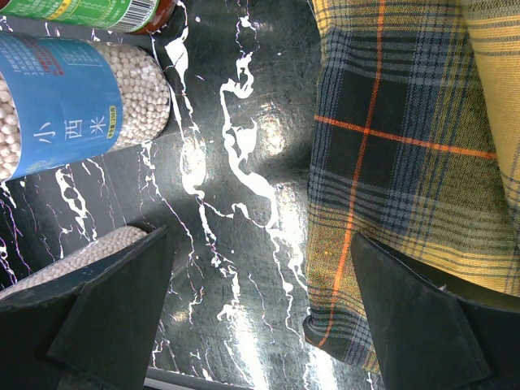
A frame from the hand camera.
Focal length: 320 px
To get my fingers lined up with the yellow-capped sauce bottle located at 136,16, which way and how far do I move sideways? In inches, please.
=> left by 2.3 in
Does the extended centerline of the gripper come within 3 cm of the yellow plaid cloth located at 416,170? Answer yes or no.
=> no
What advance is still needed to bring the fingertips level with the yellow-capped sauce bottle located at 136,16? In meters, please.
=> 0.084 m
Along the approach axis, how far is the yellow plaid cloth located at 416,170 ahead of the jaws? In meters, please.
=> 0.009 m
